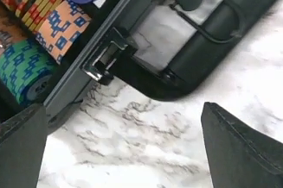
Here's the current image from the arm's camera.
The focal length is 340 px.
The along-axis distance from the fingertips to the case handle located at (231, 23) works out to 0.073 metres.
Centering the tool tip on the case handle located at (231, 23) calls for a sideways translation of 0.064 metres to the right.
